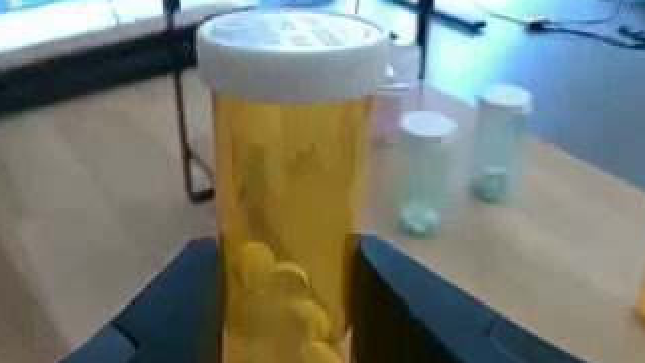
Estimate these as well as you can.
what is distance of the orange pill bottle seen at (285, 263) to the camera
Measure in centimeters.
It's 9.5 centimeters away.
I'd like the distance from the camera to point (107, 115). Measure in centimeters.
It's roughly 56.9 centimeters from the lens.
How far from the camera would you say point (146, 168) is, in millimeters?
Its depth is about 494 millimeters.
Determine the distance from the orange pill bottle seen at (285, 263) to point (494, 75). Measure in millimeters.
I get 2802 millimeters.
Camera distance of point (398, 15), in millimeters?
That's 3396 millimeters.
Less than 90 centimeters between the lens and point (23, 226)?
yes
